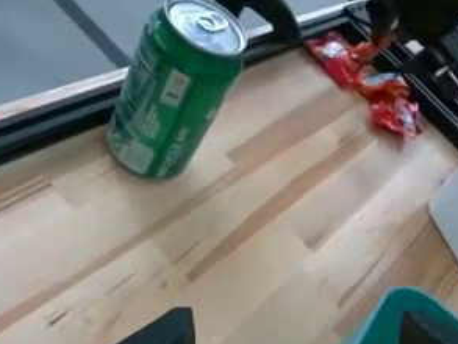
Q1. Which side, left or right, should the arm veer to deliberately nudge the red packet at x=327, y=47?
A1. right

Q2. Say someone nudges the red packet at x=327, y=47 straight away from the middle of the picture. Would it slide left or right?
A2. right

